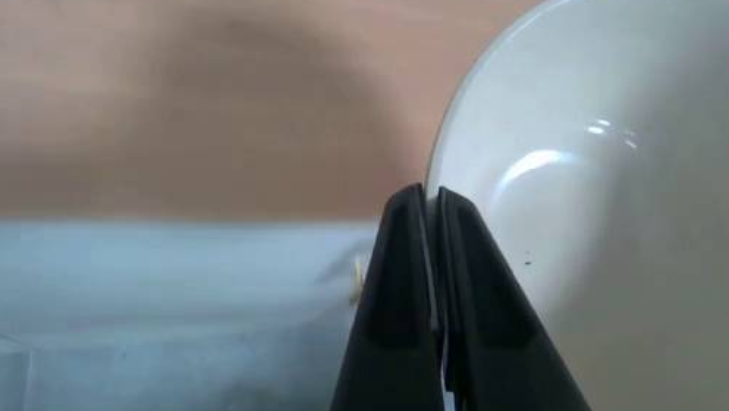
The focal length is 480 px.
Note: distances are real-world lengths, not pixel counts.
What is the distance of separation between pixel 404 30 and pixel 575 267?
0.590 feet

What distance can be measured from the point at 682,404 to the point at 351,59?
0.225m

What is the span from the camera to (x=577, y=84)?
0.507ft

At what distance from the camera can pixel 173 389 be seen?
850 mm

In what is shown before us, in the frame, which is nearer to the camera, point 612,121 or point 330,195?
point 612,121

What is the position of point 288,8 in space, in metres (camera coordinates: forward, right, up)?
(0.266, -0.041, 0.107)

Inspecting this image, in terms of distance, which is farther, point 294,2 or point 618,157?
point 294,2

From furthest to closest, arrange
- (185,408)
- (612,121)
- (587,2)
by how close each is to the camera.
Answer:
(185,408) > (612,121) > (587,2)

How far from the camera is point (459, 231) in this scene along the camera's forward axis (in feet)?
0.327

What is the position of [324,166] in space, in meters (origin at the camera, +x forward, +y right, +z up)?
(0.258, -0.021, 0.021)

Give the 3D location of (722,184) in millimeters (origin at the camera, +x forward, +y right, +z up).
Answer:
(157, 125, 8)

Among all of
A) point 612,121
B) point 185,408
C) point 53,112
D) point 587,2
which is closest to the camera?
point 587,2

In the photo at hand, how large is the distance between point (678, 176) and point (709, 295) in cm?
4.4

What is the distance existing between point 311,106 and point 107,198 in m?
0.109

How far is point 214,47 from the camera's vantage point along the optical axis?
250 millimetres

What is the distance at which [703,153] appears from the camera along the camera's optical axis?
0.520ft

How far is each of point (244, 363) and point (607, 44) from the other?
2.923 ft

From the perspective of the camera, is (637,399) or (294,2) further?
(294,2)

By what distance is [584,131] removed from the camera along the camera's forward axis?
0.552ft

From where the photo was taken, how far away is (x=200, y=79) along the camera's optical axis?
0.803 ft

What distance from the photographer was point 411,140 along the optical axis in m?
0.277

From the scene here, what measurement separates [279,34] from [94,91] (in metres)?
0.094

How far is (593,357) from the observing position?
0.163 m
